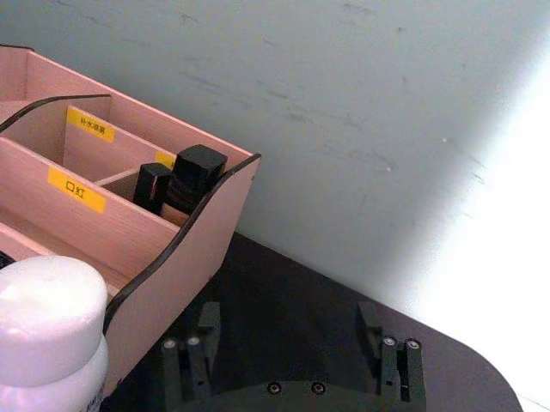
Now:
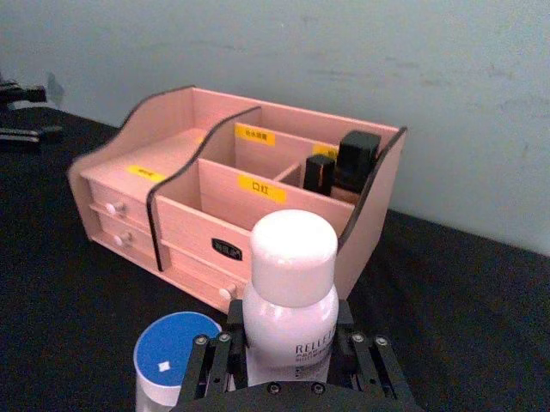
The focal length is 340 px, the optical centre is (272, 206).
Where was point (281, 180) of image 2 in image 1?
[106, 185]
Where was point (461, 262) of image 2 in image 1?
[295, 297]
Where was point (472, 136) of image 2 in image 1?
[324, 176]
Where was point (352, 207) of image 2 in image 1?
[177, 230]
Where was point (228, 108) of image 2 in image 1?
[70, 87]
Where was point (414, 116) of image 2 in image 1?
[276, 146]
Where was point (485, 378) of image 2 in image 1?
out of view
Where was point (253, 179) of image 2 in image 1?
[69, 177]
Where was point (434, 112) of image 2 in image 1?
[294, 146]
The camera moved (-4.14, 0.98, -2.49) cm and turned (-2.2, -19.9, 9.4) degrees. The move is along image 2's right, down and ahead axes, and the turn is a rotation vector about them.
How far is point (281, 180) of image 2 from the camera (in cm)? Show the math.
Same point in image 1: (106, 185)
Lens distortion: small
With the camera's turn undone = (106, 185) rotated by (2.2, 19.9, -9.4) degrees = (233, 190)
Shift in x = 233 - 281 = -48 px
Pixels from centre = 233 - 272 = -39 px
Depth = (focal length * move right - pixels from centre * move ahead) / shift = (340 * (-4.14) - (-39) * (-2.49)) / (-48) = (-1407.6 - 97.11) / (-48) = -1504.71 / (-48) = 31.3 cm
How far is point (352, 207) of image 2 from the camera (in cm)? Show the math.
Same point in image 1: (177, 230)
Lens distortion: small
With the camera's turn undone = (177, 230) rotated by (2.2, 19.9, -9.4) degrees = (301, 221)
Shift in x = 301 - 352 = -51 px
Pixels from centre = 301 - 272 = 29 px
Depth = (focal length * move right - pixels from centre * move ahead) / shift = (340 * (-4.14) - 29 * (-2.49)) / (-51) = (-1407.6 - (-72.21)) / (-51) = -1335.39 / (-51) = 26.2 cm
